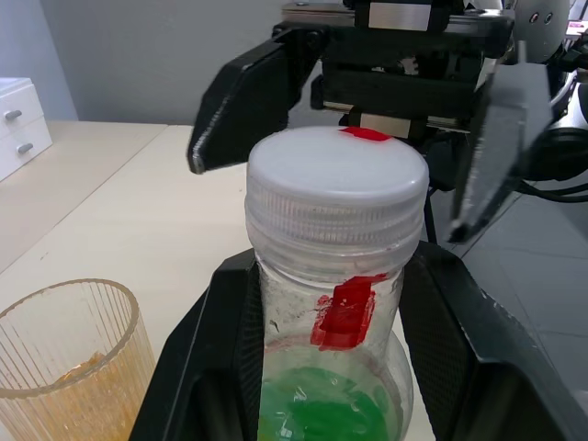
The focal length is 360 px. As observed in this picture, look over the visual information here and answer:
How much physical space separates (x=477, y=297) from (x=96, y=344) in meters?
0.215

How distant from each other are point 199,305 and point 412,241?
0.042 m

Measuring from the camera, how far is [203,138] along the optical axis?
0.087 meters

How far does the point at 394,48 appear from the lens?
0.370ft

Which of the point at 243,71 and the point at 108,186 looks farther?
the point at 108,186

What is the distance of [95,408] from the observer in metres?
0.161

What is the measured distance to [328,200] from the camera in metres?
0.059

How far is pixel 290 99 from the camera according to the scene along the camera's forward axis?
0.126 metres

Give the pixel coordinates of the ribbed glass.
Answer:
(68,368)

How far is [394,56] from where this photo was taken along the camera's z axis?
0.376 feet

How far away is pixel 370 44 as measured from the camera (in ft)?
0.377

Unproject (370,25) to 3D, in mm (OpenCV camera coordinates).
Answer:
(24, -59, 111)

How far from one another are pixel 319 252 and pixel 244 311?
0.018m

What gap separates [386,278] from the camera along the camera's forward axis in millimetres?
70

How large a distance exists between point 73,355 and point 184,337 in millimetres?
182

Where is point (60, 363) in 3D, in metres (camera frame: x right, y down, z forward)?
(-0.126, 0.077, 0.196)

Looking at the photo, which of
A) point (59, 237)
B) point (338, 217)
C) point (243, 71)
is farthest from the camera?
point (59, 237)

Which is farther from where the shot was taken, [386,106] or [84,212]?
[84,212]
